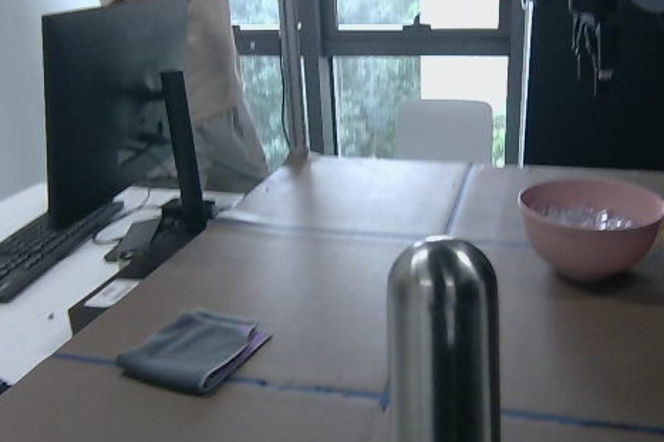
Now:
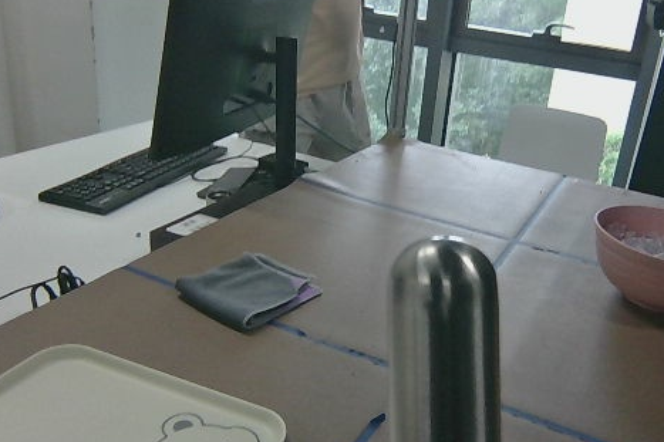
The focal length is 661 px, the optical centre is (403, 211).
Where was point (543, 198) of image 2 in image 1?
[458, 190]
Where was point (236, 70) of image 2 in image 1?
[124, 115]
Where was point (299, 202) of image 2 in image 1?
[220, 244]
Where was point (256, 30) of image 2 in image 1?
[137, 69]
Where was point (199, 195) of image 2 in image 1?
[108, 259]
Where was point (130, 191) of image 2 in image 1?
[29, 270]
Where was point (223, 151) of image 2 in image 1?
[121, 205]
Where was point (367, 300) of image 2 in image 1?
[318, 332]
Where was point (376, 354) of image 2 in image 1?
[344, 387]
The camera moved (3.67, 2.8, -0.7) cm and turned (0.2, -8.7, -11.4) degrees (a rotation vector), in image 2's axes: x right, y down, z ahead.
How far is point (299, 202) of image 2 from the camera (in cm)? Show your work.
In image 1: (220, 244)
Lens distortion: small
Without the rotation = (220, 244) rotated by (-0.2, 8.7, 11.4) degrees = (321, 219)
Parallax in x = 321 - 299 = 22 px
Pixels from centre = 321 - 403 = -82 px
Depth = (focal length × move right - pixels from centre × move ahead) / parallax = (661 × 3.67 - (-82) × (-0.7)) / 22 = (2425.87 - 57.4) / 22 = 2368.47 / 22 = 107.7 cm
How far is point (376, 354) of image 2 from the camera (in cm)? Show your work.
In image 1: (344, 387)
Lens distortion: small
Without the rotation = (344, 387) rotated by (-0.2, 8.7, 11.4) degrees = (410, 383)
Parallax in x = 410 - 376 = 34 px
Pixels from centre = 410 - 403 = 7 px
Depth = (focal length × move right - pixels from centre × move ahead) / parallax = (661 × 3.67 - 7 × (-0.7)) / 34 = (2425.87 - (-4.9)) / 34 = 2430.77 / 34 = 71.5 cm
